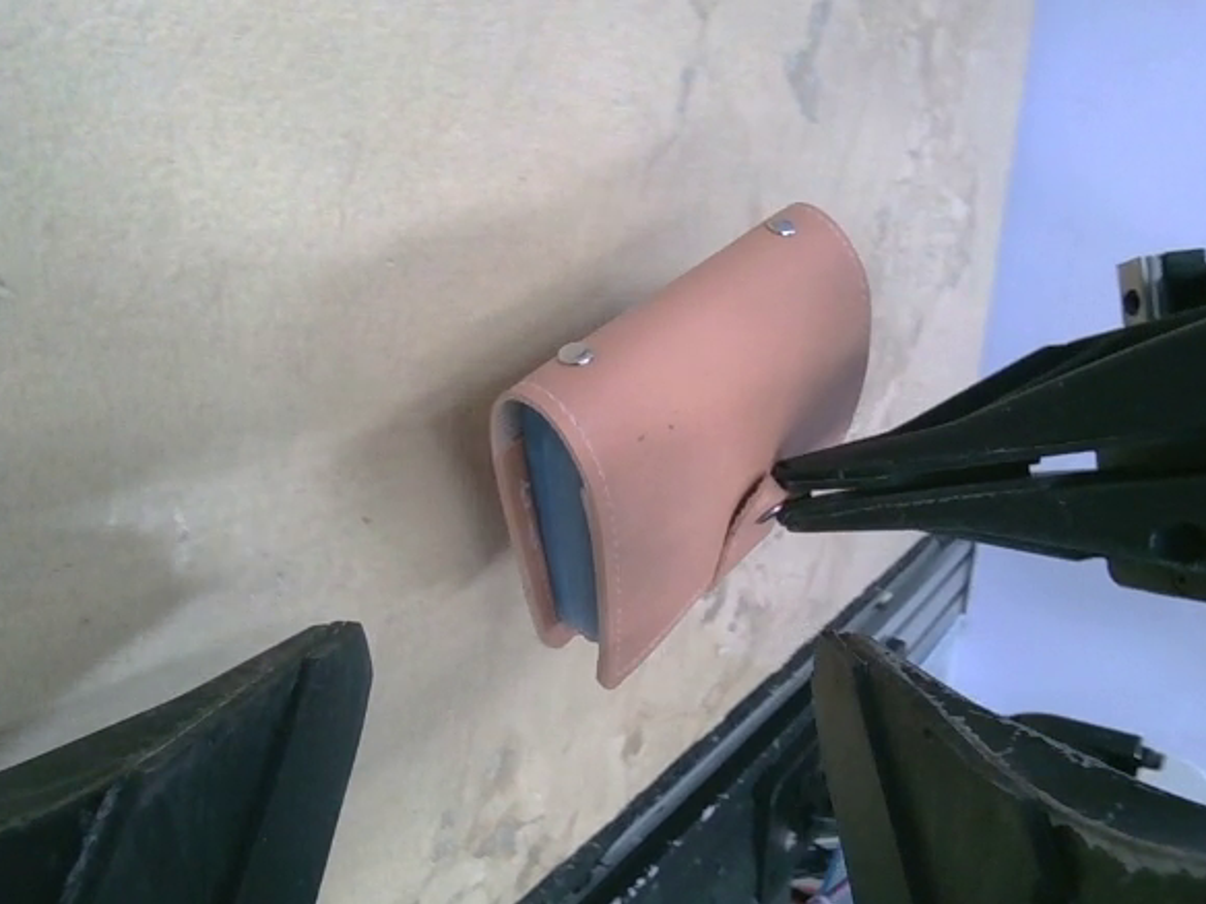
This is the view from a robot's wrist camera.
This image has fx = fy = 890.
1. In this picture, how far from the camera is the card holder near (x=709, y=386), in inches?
7.2 inches
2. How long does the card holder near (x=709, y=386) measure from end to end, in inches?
4.4 inches
